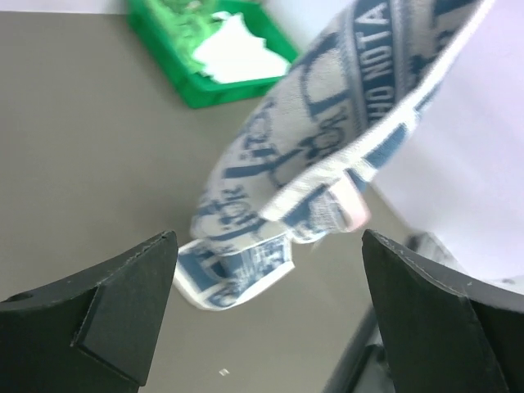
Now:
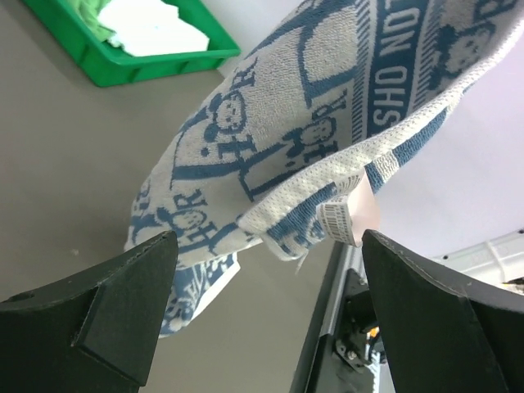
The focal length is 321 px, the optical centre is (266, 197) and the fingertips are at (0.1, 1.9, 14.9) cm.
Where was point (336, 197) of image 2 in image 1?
[327, 195]
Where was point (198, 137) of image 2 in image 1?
[238, 146]
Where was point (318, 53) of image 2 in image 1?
[315, 82]
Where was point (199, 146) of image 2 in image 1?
[239, 153]
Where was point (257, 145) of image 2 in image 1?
[279, 150]
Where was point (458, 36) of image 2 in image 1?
[428, 62]
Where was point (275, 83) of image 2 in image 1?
[287, 104]
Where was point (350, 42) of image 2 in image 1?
[336, 73]
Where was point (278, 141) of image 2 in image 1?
[296, 147]
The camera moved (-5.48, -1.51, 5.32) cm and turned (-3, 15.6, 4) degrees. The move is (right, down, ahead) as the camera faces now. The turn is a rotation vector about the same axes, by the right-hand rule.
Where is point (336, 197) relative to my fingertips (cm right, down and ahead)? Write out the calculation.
Same point in image 1: (327, 195)
Lens distortion: small
With the camera's turn undone = (327, 195) rotated by (3, -15.6, -4) degrees = (238, 177)
Shift in x = 238 - 336 = -98 px
Pixels from centre = 238 - 266 = -28 px
Depth = (focal length * move right - pixels from centre * move ahead) / shift = (321 * (-5.48) - (-28) * 5.32) / (-98) = (-1759.08 - (-148.96)) / (-98) = -1610.12 / (-98) = 16.4 cm
Right of the camera = (x - centre x) * depth / focal length = (336 - 266) * 16.4 / 321 = 3.6 cm
Down from the camera = (y - centre y) * depth / focal length = (197 - 197) * 16.4 / 321 = 0.0 cm
From the fingertips = (right, down, depth) - fingertips = (3.6, 0.0, 16.4) - (0.1, 1.9, 14.9) = (3.5, -1.9, 1.5) cm
Is that point where the fingertips would close? no
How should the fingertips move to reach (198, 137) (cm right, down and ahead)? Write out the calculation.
Same point in image 1: (238, 146)
Lens distortion: small
With the camera's turn undone = (238, 146) rotated by (3, -15.6, -4) degrees = (140, 130)
Shift in x = 140 - 198 = -58 px
Pixels from centre = 140 - 266 = -126 px
Depth = (focal length * move right - pixels from centre * move ahead) / shift = (321 * (-5.48) - (-126) * 5.32) / (-58) = (-1759.08 - (-670.32)) / (-58) = -1088.76 / (-58) = 18.8 cm
Right of the camera = (x - centre x) * depth / focal length = (198 - 266) * 18.8 / 321 = -4.0 cm
Down from the camera = (y - centre y) * depth / focal length = (137 - 197) * 18.8 / 321 = -3.5 cm
From the fingertips = (right, down, depth) - fingertips = (-4.0, -3.5, 18.8) - (0.1, 1.9, 14.9) = (-4.1, -5.4, 3.9) cm
Is that point where the fingertips would close? no
